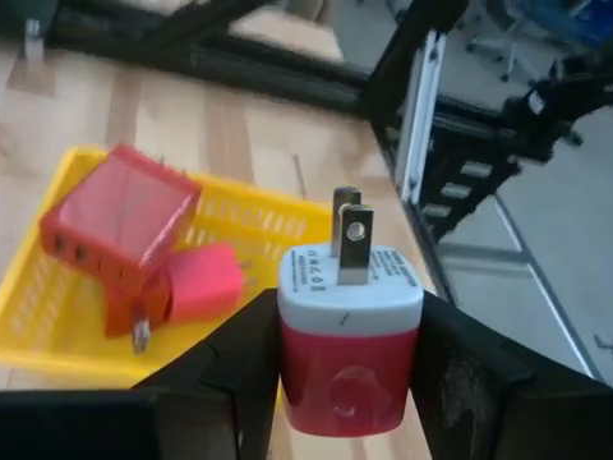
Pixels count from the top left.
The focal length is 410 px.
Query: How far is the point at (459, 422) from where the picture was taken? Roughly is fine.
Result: 3 inches.
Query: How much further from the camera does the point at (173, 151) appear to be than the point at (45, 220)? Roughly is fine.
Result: 6 inches.
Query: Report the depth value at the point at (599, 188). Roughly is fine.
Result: 105 inches.
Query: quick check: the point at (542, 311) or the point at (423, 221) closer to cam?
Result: The point at (423, 221).
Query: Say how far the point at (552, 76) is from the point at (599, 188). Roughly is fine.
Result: 107 inches.
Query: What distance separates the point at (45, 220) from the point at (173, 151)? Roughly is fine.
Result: 6 inches.
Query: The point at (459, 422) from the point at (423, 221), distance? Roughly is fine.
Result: 13 inches.
